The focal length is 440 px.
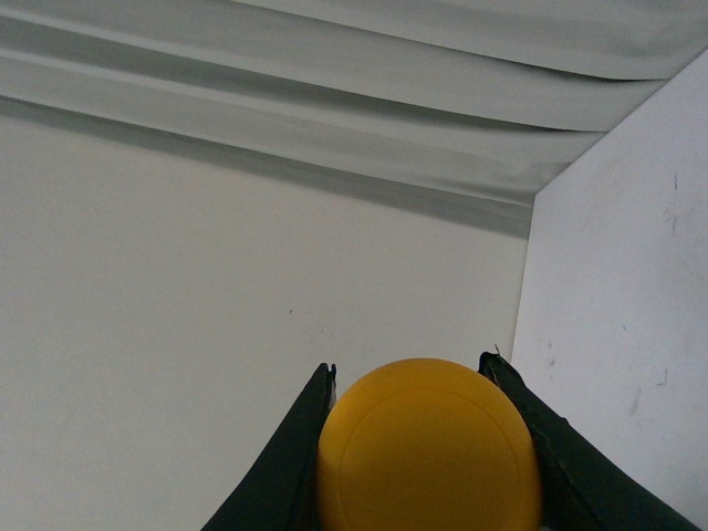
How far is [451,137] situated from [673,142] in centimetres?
29.1

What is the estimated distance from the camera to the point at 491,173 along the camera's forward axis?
0.804m

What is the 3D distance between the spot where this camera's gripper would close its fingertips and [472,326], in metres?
0.771

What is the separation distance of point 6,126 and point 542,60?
1021 mm

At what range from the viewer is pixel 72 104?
2.678ft

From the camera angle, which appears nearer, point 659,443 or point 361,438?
point 361,438

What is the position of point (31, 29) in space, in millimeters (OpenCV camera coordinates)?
(-447, -334, 605)

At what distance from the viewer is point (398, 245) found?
863 millimetres

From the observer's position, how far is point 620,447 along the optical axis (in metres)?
0.463

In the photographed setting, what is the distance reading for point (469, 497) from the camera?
0.224 feet

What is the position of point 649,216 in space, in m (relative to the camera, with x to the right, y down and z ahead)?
(0.337, -0.062, 0.498)

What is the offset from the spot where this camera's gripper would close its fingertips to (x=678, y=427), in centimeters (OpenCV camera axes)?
(28.4, 11.9, 29.2)

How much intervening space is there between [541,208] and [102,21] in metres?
0.749

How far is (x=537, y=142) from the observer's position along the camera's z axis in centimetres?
66.6

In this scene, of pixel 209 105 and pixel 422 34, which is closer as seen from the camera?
pixel 422 34

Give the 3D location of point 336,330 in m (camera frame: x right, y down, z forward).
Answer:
(-0.034, 0.113, 0.844)

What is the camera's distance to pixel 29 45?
64.3 cm

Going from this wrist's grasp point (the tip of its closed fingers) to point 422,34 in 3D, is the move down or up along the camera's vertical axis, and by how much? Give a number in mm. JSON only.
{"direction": "up", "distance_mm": 281}

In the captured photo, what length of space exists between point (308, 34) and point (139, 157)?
0.545m

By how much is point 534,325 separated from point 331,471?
2.431 ft

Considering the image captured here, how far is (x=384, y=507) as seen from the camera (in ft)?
0.222

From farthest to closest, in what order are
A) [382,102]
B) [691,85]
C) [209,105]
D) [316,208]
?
[316,208] → [209,105] → [382,102] → [691,85]

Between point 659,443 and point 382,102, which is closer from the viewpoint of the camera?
point 659,443

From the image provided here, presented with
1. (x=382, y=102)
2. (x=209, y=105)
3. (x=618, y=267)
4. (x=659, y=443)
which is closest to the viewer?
(x=659, y=443)

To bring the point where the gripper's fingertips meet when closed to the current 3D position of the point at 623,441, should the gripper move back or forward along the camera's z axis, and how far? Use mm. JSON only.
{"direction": "forward", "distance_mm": 360}

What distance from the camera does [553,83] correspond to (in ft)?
1.739
